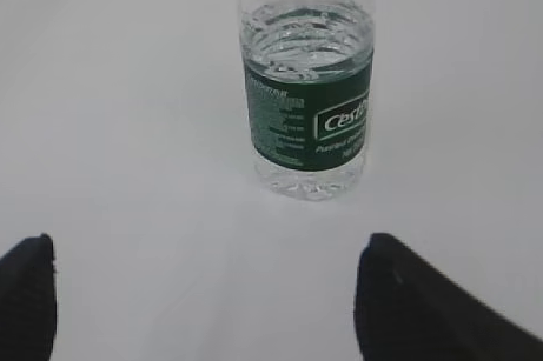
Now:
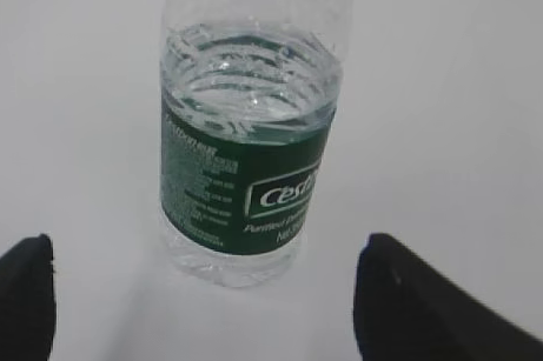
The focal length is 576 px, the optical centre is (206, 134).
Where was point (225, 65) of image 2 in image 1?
[288, 33]
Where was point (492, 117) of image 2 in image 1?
[527, 48]
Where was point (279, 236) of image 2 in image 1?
[344, 153]
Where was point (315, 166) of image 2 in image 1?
[364, 96]
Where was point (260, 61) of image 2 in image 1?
[314, 26]
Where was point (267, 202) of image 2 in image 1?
[330, 127]
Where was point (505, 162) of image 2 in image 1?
[538, 84]
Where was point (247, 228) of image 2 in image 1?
[318, 149]
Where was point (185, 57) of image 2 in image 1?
[257, 30]
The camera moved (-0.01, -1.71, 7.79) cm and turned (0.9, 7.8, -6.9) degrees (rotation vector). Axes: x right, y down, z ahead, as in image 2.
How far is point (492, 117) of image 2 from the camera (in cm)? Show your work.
Match in image 1: (527, 48)
Lens distortion: small
With the camera's turn undone = (527, 48) rotated by (-0.9, -7.8, 6.9) degrees = (437, 94)
Disparity in x = 437 − 492 = -55 px
Pixels from centre = 437 − 206 = 231 px
Depth = (focal length × move right − pixels from centre × move ahead) / disparity = (576 × (-0.01) − 231 × 7.79) / (-55) = (-5.76 − 1799.49) / (-55) = -1805.25 / (-55) = 32.8 cm
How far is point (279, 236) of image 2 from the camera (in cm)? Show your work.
Match in image 1: (344, 153)
Lens distortion: small
With the camera's turn undone = (344, 153) rotated by (-0.9, -7.8, 6.9) degrees = (260, 173)
Disparity in y = 173 − 236 = -63 px
Pixels from centre = 173 − 134 = 39 px
Depth = (focal length × move down − pixels from centre × move ahead) / disparity = (576 × (-1.71) − 39 × 7.79) / (-63) = (-984.96 − 303.81) / (-63) = -1288.77 / (-63) = 20.5 cm
